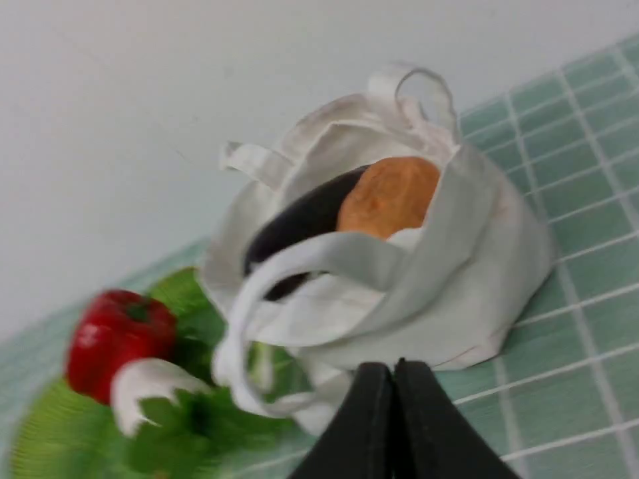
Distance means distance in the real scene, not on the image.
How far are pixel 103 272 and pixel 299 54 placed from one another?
0.386 metres

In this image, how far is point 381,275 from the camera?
283 mm

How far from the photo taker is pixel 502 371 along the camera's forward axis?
1.098 feet

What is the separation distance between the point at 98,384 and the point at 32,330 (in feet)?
1.275

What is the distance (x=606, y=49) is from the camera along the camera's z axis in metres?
0.556

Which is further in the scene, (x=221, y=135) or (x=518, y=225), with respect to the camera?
(x=221, y=135)

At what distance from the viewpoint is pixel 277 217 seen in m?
0.405

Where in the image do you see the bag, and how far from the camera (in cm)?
[454,293], 30.8 cm

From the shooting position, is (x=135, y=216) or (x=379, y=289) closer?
(x=379, y=289)

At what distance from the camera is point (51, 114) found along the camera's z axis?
642 millimetres

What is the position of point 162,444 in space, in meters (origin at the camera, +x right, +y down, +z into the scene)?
(-0.086, 0.112, 0.338)

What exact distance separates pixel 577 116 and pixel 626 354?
0.267 meters

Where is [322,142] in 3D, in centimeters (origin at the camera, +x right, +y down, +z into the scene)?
(0.2, -7.3, 45.4)

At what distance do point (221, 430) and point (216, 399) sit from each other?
2.0 cm

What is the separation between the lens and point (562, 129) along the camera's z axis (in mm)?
500

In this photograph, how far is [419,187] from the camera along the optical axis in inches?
14.76

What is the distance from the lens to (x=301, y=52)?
1.902 ft

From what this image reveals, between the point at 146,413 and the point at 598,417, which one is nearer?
the point at 598,417
